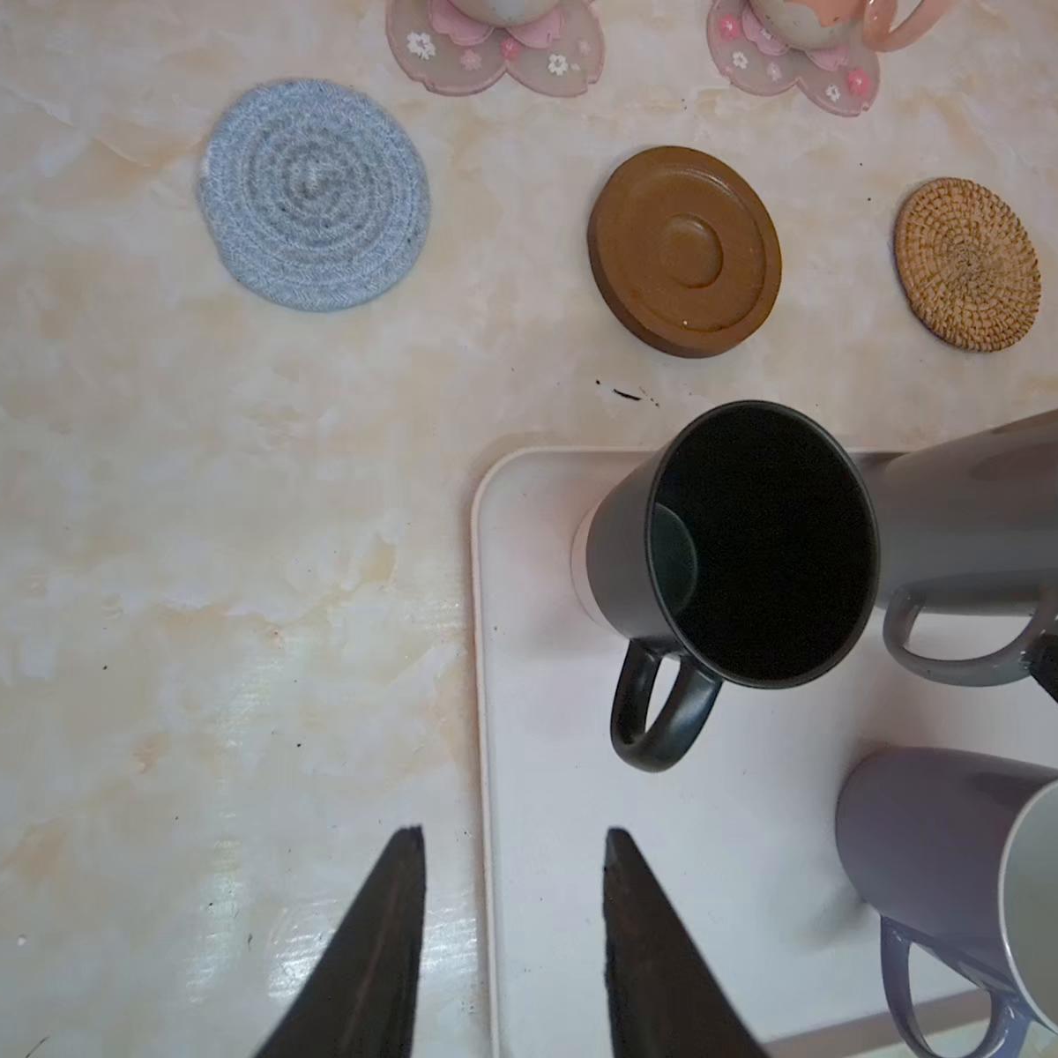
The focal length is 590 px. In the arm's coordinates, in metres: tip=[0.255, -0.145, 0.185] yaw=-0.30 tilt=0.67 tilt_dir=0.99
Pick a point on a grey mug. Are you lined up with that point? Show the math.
Grey mug: pixel (1003, 861)
Where the gripper would land if lowered straight down: (421, 712)
Error right in the picture ≈ 0.206 m
Error up in the picture ≈ -0.045 m
Picture right, in the arm's axes = (cos(yaw), sin(yaw)) = (cos(-0.30), sin(-0.30)) = (0.955, -0.296)
Picture up, in the arm's axes = (-sin(yaw), cos(yaw)) = (0.296, 0.955)
Move = error right · picture right + error up · picture up = 0.206 · (0.955, -0.296) + (-0.045) · (0.296, 0.955) = (0.183, -0.104) m
Target = tip + move = (0.255, -0.145) + (0.183, -0.104) = (0.438, -0.249) m
Distance to move = √(0.183² + (-0.104)²) = 0.210 m
Lined up (within 0.02 m)? 0.210 ≥ 0.02, so no
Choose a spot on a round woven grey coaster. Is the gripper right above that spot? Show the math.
Round woven grey coaster: pixel (316, 192)
Where the gripper would land if lowered straight down: (421, 712)
Error right in the picture ≈ -0.056 m
Error up in the picture ≈ 0.224 m
Picture right, in the arm's axes = (cos(yaw), sin(yaw)) = (cos(-0.30), sin(-0.30)) = (0.955, -0.296)
Picture up, in the arm's axes = (-sin(yaw), cos(yaw)) = (0.296, 0.955)
Move = error right · picture right + error up · picture up = -0.056 · (0.955, -0.296) + 0.224 · (0.296, 0.955) = (0.013, 0.230) m
Target = tip + move = (0.255, -0.145) + (0.013, 0.230) = (0.268, 0.085) m
Distance to move = √(0.013² + 0.230²) = 0.230 m
Lined up (within 0.02 m)? 0.230 ≥ 0.02, so no
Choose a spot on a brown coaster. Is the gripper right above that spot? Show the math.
Brown coaster: pixel (968, 270)
Where the gripper would land if lowered straight down: (421, 712)
Error right in the picture ≈ 0.329 m
Error up in the picture ≈ 0.238 m
Picture right, in the arm's axes = (cos(yaw), sin(yaw)) = (cos(-0.30), sin(-0.30)) = (0.955, -0.296)
Picture up, in the arm's axes = (-sin(yaw), cos(yaw)) = (0.296, 0.955)
Move = error right · picture right + error up · picture up = 0.329 · (0.955, -0.296) + 0.238 · (0.296, 0.955) = (0.385, 0.130) m
Target = tip + move = (0.255, -0.145) + (0.385, 0.130) = (0.640, -0.015) m
Distance to move = √(0.385² + 0.130²) = 0.406 m
Lined up (within 0.02 m)? 0.406 ≥ 0.02, so no
